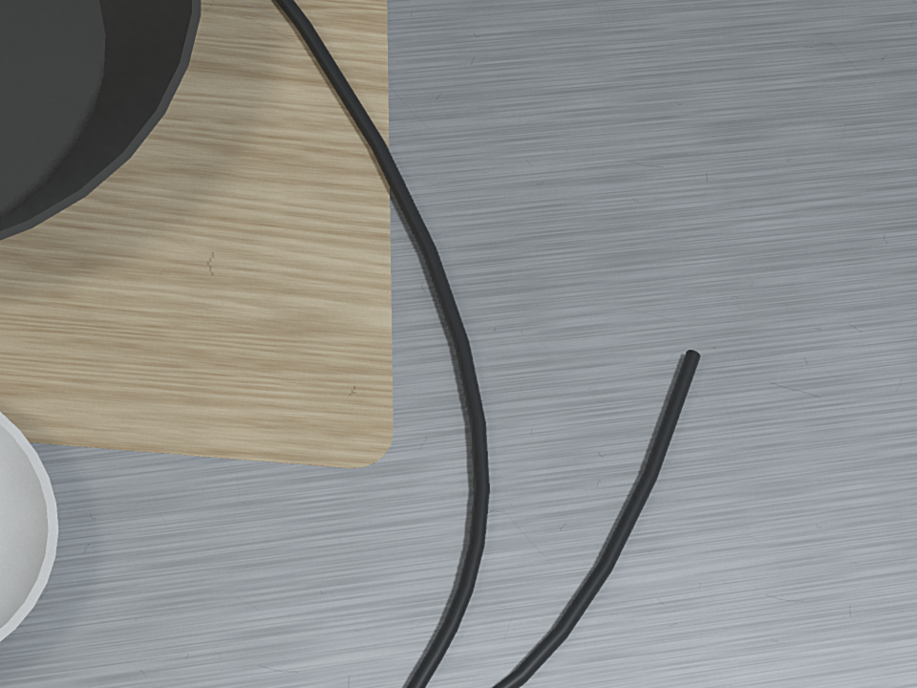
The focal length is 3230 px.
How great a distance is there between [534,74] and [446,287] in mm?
100

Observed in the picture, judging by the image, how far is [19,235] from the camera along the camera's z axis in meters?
1.042

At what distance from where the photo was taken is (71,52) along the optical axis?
107.8 centimetres

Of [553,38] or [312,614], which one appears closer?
[312,614]

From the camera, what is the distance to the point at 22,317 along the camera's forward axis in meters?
1.026

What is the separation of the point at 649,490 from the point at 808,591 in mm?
60

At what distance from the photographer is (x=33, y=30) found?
3.541 feet

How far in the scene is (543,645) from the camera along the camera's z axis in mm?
999

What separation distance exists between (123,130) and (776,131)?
238 mm

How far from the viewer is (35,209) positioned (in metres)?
1.012

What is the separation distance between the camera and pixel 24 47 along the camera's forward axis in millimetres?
1075

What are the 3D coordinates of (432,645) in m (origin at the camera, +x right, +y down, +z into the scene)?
(-0.008, 0.093, 0.992)

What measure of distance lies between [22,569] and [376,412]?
13.3 cm

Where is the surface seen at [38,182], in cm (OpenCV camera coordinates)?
(-13.6, -5.2, 104.9)

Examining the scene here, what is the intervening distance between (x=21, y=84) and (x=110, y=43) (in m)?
0.034

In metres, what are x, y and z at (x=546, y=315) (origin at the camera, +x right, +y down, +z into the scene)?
(0.029, -0.009, 1.068)

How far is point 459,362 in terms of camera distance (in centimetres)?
104.7

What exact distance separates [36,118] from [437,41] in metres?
0.146

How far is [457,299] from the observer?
1064 millimetres
